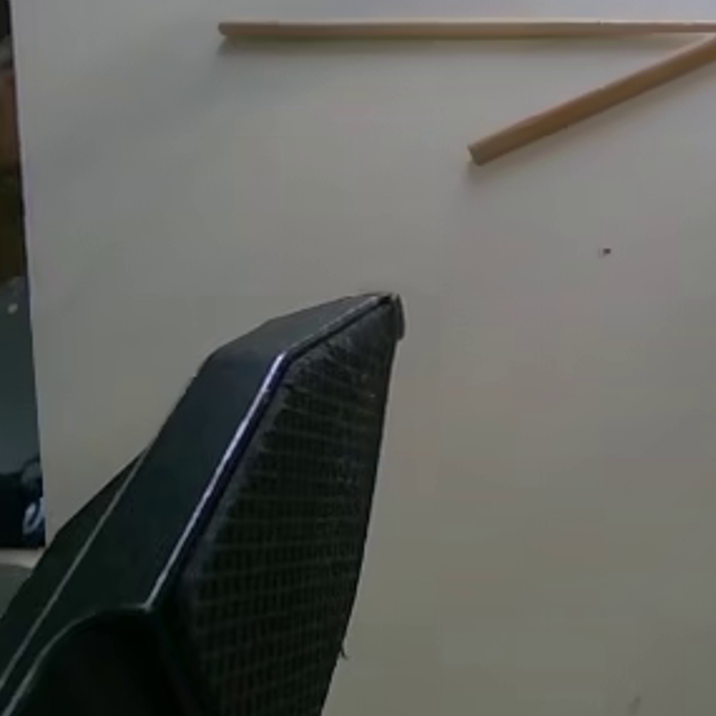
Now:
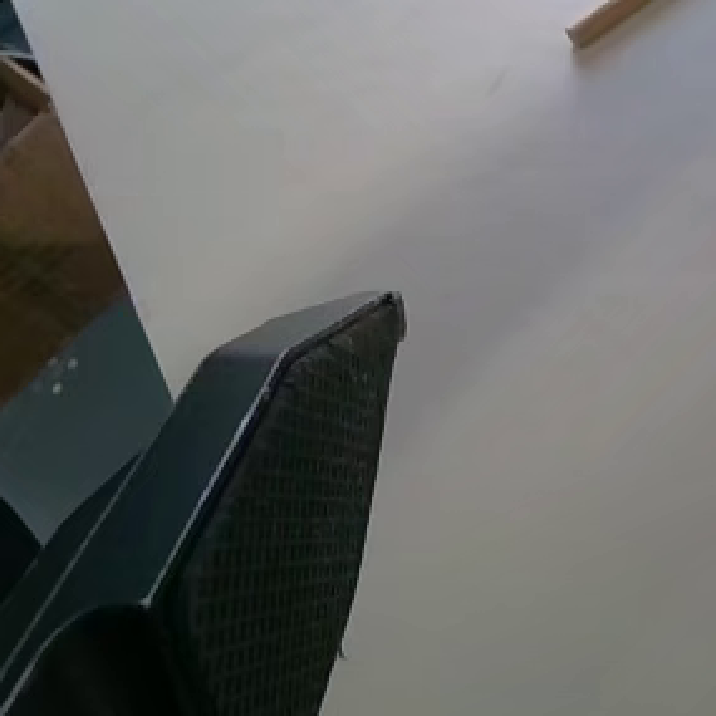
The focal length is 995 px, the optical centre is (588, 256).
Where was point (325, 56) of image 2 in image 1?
[254, 112]
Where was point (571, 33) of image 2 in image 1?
[471, 149]
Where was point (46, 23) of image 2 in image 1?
[25, 12]
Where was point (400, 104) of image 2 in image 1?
[301, 178]
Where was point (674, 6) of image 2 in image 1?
[560, 145]
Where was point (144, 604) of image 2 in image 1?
on the gripper
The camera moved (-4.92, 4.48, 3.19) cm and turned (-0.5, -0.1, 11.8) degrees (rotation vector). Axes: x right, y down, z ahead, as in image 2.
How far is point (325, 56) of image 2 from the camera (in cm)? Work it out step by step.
Match in image 1: (254, 112)
Lens distortion: small
Corrected for the turn = (254, 112) rotated by (0.5, 0.1, -11.8) degrees = (232, 175)
Shift in y = 175 - 56 = 119 px
Pixels from centre = 175 - 256 = -81 px
Depth = (focal length * move down - pixels from centre * move ahead) / shift = (995 * 4.48 - (-81) * 3.19) / 119 = (4457.6 - (-258.39)) / 119 = 4715.99 / 119 = 39.6 cm
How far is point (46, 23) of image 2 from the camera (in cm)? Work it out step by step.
Match in image 1: (25, 12)
Lens distortion: too large to triangulate
Estimated depth ~ 48.1 cm
